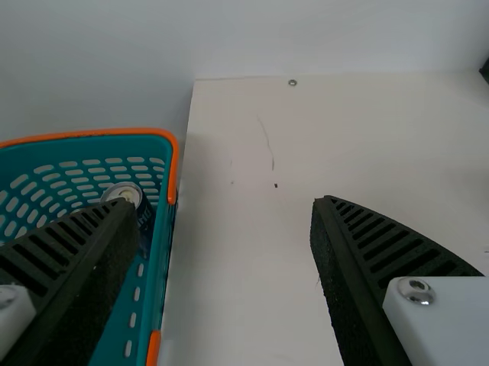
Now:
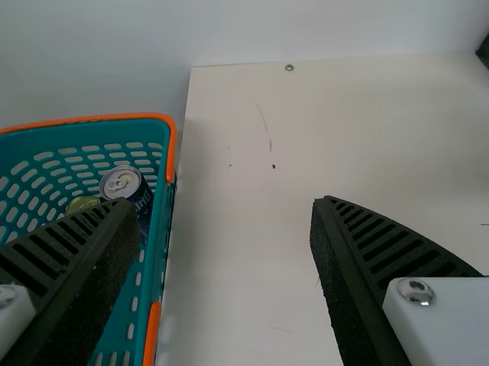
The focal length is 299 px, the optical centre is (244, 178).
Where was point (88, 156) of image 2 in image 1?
[88, 170]
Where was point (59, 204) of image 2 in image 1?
[59, 216]
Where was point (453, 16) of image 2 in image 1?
[457, 34]
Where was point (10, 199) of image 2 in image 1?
[9, 213]
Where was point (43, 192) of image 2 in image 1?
[42, 204]
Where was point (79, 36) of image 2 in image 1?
[81, 48]
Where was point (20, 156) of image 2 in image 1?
[20, 169]
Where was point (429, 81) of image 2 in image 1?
[432, 99]
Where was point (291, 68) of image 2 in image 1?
[294, 83]
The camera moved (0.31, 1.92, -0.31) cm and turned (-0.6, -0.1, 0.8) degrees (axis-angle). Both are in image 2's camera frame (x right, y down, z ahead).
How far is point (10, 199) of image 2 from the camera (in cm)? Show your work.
In image 1: (9, 213)
Lens distortion: small
Without the rotation = (9, 213) rotated by (0.6, 0.1, -0.8) degrees = (11, 213)
Parallax in y = 213 - 199 = 14 px
Pixels from centre = 213 - 178 = 35 px
Depth = (focal length * move down - pixels from centre * move ahead) / parallax = (299 * 1.92 - 35 * (-0.31)) / 14 = (574.08 - (-10.85)) / 14 = 584.93 / 14 = 41.8 cm
